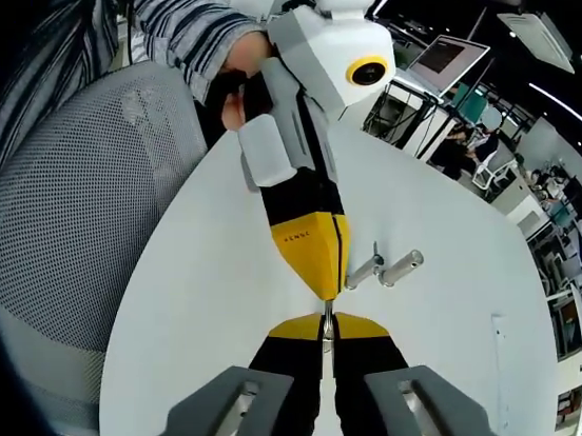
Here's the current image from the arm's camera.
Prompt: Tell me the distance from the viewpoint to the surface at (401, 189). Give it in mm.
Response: It's 417 mm away.

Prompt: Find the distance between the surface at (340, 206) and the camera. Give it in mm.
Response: Maybe 140 mm.

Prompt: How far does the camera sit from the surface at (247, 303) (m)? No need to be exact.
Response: It's 0.21 m away.

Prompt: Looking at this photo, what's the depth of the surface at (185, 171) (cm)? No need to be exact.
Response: Around 29 cm.

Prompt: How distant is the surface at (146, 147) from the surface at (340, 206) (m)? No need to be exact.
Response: Straight line: 0.24 m.

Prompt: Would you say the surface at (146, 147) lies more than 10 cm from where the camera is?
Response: yep

